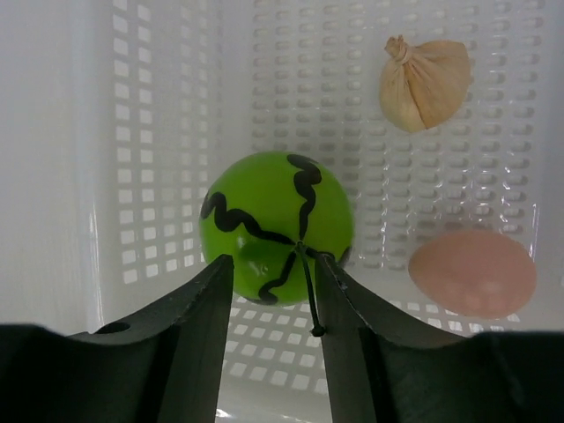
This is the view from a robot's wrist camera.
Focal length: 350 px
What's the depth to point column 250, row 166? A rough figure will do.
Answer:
Approx. 16 centimetres
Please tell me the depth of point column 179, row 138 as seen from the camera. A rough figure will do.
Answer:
Approx. 20 centimetres
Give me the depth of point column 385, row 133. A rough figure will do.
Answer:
Approx. 21 centimetres
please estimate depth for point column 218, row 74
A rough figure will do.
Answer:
Approx. 23 centimetres
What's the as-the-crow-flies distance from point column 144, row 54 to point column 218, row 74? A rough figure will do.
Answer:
Approx. 6 centimetres
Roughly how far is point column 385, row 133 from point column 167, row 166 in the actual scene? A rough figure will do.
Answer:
Approx. 13 centimetres
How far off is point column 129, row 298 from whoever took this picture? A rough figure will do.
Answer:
Approx. 18 centimetres
